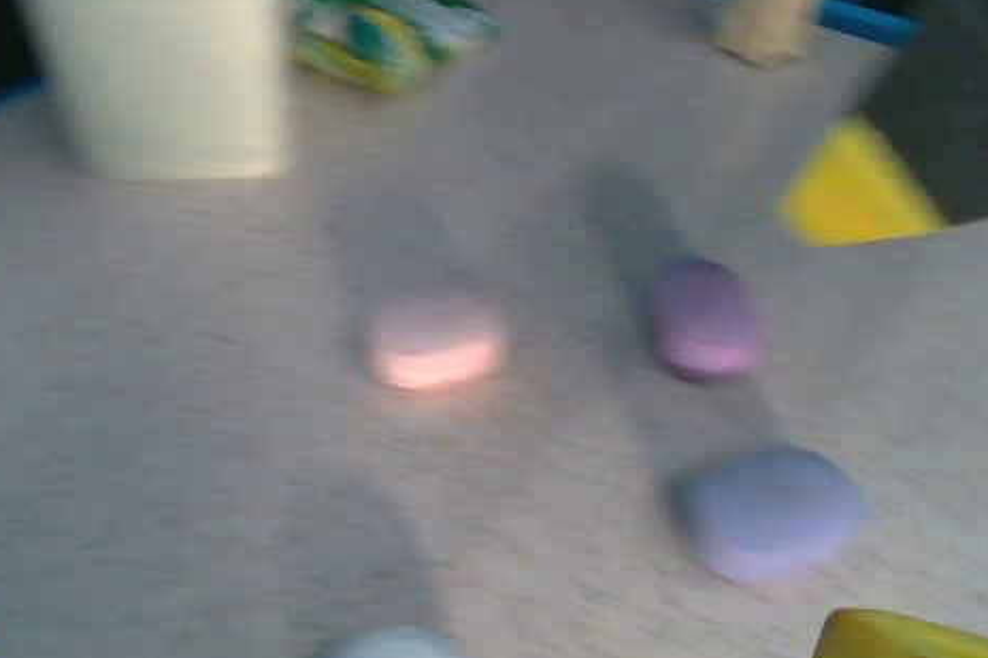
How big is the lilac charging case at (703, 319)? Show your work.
Real size ≈ 4.4 cm
Endpoints: (652, 319), (761, 319)
Size in pixels = 761 - 652 = 109 px
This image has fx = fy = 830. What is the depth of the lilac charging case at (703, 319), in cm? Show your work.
Distance = focal length × real size / size in pixels = 830 × 4.4 / 109 = 33.5 cm
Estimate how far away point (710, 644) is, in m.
0.271
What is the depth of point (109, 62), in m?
0.405
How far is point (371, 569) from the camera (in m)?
0.291
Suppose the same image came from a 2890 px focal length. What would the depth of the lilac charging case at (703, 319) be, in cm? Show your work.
Distance = focal length × real size / size in pixels = 2890 × 4.4 / 109 = 116.7 cm
